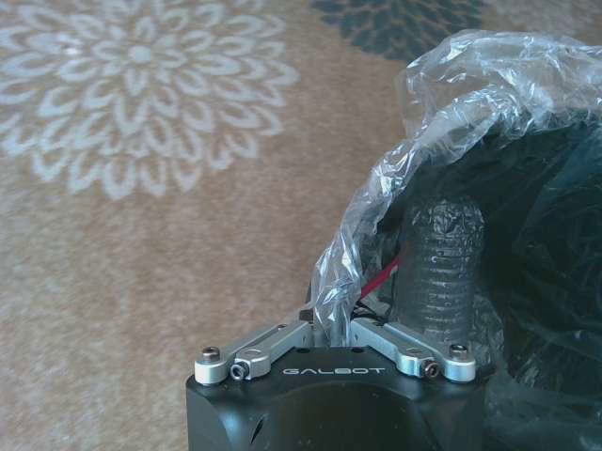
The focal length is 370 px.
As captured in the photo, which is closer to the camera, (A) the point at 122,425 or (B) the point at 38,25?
(A) the point at 122,425

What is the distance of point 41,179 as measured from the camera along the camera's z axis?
445 millimetres

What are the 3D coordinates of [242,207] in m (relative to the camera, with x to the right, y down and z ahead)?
(-0.079, -0.031, 0.491)

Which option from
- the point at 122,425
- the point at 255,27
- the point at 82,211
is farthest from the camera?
the point at 255,27

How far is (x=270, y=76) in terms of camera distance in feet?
1.829

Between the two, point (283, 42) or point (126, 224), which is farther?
point (283, 42)

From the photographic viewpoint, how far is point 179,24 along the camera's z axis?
0.549 meters

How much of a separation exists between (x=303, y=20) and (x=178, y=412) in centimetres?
59.6

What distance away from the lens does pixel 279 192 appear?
0.508m

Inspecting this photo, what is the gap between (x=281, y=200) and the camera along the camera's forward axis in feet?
1.657

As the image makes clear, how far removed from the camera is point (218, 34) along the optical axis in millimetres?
559

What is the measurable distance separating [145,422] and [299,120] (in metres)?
0.432

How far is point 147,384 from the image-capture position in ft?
1.338

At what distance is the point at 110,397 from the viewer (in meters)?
0.397

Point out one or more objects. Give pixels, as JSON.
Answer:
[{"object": "bin", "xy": [536, 244]}, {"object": "liner", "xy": [489, 104]}]

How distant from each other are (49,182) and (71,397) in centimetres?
25.1

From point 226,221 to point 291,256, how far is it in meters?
0.096

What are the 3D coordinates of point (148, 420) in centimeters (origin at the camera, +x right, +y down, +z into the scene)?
(-16.7, 20.7, 39.9)
